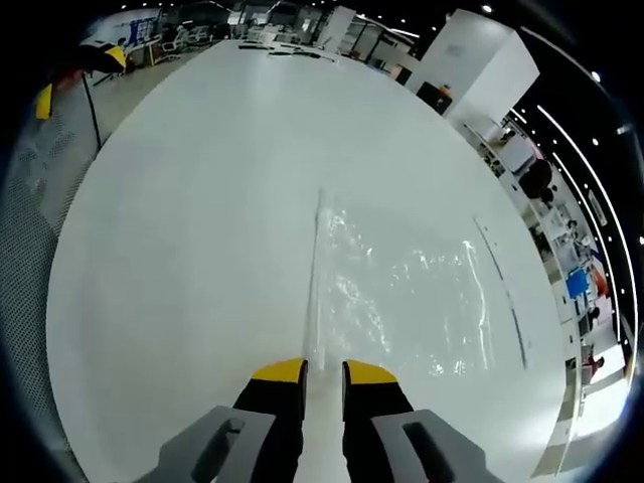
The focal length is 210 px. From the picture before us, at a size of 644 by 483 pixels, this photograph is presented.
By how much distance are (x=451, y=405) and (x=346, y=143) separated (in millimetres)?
332

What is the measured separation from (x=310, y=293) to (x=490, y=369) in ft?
0.78

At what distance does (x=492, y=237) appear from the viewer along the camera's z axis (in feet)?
1.02

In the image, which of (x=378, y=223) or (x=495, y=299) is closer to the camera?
(x=378, y=223)

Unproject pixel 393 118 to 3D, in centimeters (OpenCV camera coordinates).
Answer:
(17.2, -34.0, 41.4)

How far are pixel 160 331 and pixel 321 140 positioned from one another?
0.27 meters

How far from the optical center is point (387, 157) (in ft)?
0.93

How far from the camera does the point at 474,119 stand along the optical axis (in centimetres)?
171.9

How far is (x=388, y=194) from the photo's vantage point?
0.763 feet

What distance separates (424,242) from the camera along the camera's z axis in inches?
8.52

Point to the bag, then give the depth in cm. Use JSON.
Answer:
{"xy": [403, 292], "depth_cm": 17.4}

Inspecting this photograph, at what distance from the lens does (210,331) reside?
0.366 feet

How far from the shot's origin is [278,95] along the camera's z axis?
28.6 cm

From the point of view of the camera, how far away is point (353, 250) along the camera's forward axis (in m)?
0.18

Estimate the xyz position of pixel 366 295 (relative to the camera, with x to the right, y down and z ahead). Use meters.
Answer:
(0.034, 0.029, 0.160)

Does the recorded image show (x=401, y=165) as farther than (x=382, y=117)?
No

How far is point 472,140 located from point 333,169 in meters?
3.05
